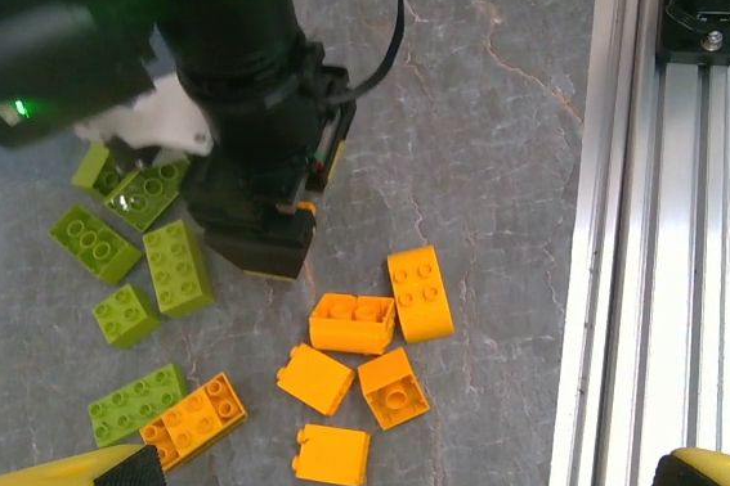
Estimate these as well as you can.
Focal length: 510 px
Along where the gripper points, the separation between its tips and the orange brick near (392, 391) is 17.3 centimeters.
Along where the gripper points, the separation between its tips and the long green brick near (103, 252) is 27.1 centimeters.
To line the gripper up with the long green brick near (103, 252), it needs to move 22.5 centimeters left.
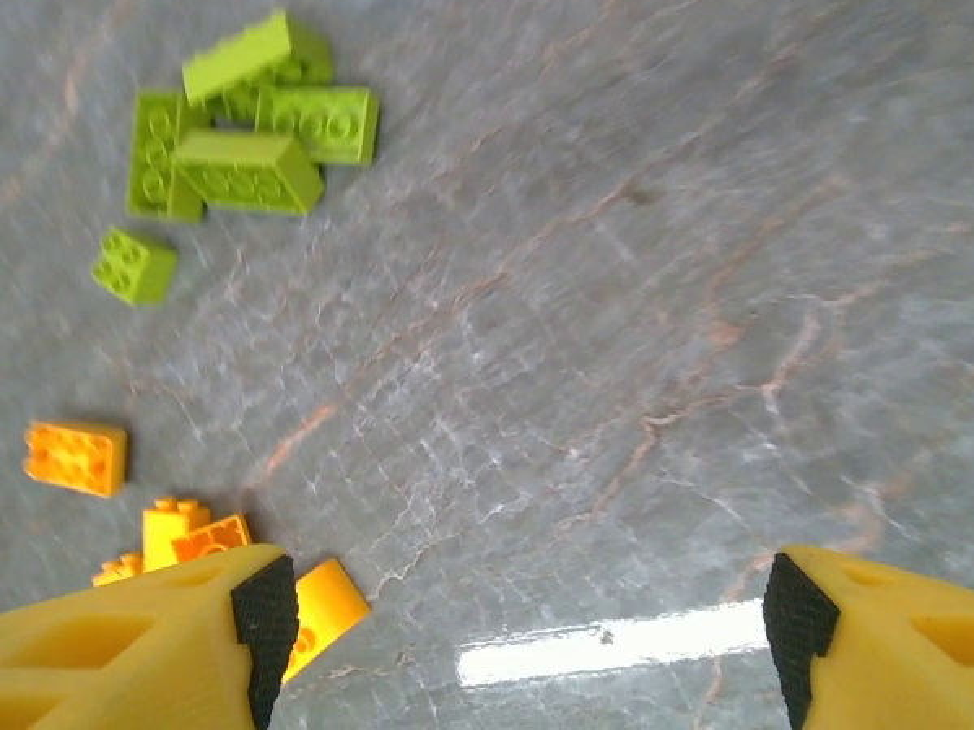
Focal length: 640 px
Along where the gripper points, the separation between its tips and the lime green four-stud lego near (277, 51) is 24.1 centimeters.
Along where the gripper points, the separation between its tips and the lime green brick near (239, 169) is 23.0 centimeters.
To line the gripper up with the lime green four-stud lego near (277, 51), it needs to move 11.2 centimeters left.
